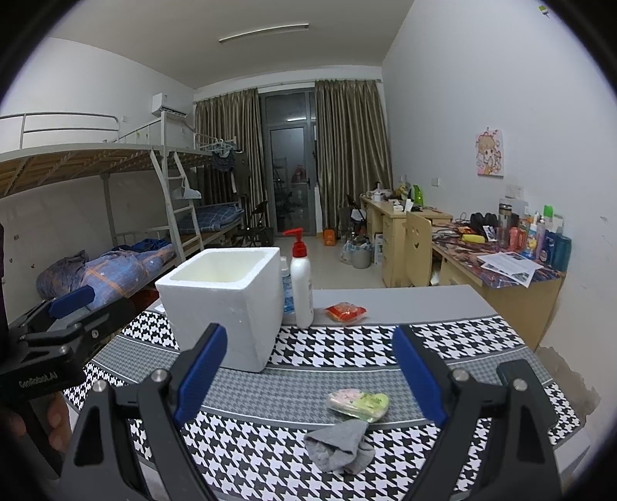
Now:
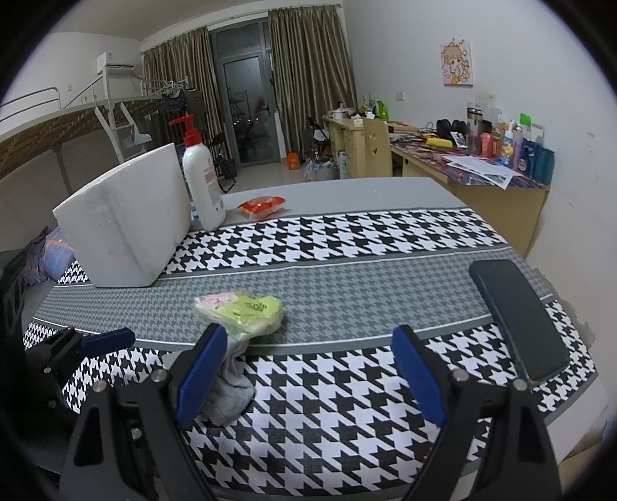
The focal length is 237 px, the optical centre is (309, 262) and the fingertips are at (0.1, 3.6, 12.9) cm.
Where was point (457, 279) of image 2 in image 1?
[488, 376]
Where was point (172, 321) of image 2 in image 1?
[295, 406]
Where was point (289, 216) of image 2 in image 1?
[369, 324]
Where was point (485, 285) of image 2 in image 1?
[505, 377]
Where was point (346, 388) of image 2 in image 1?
[428, 445]
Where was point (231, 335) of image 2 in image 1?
[365, 420]
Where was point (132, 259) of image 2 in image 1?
[252, 353]
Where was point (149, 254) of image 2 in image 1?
[263, 347]
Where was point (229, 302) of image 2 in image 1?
[355, 397]
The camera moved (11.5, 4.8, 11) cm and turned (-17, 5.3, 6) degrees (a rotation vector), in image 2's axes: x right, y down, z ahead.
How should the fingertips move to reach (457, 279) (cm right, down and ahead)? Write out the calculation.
Same point in image 1: (488, 376)
Lens distortion: too large to triangulate
Estimated depth ≈ 22.3 cm
Right of the camera ≈ 16.3 cm
Down from the camera ≈ 1.9 cm
Offset = (right, down, depth) − fingertips = (16.3, 1.9, 22.3) − (0.1, 3.6, 12.9) = (16.2, -1.7, 9.4) cm
Between the fingers? no
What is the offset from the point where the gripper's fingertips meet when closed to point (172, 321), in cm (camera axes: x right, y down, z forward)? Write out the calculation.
Same point in image 1: (295, 406)
Lens distortion: too large to triangulate
Estimated depth ≈ 21.8 cm
Right of the camera ≈ -14.6 cm
Down from the camera ≈ 6.3 cm
Offset = (right, down, depth) − fingertips = (-14.6, 6.3, 21.8) − (0.1, 3.6, 12.9) = (-14.7, 2.7, 8.9) cm
Between the fingers? no
